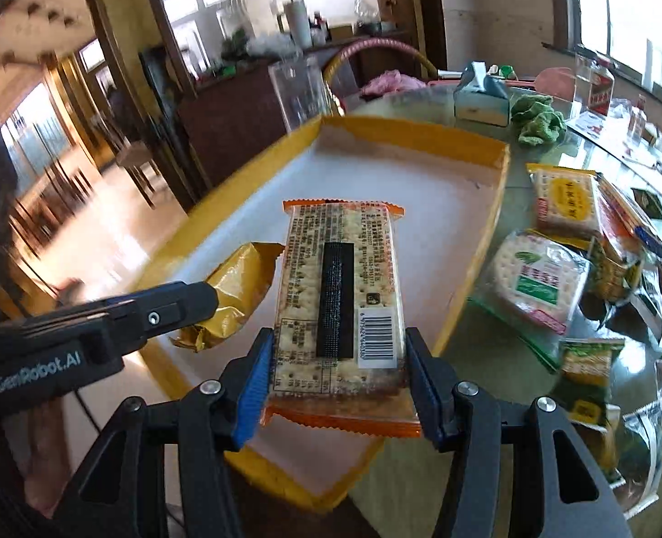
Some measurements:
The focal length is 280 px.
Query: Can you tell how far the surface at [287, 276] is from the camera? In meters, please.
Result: 0.124 meters
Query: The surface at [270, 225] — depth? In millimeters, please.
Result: 255 millimeters
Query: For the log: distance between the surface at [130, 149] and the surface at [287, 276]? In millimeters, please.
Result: 2150 millimeters
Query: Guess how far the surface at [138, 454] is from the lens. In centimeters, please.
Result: 4.5 centimeters
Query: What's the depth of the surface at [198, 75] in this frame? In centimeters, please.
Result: 89.5 centimeters
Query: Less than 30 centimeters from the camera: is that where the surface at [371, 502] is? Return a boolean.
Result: true
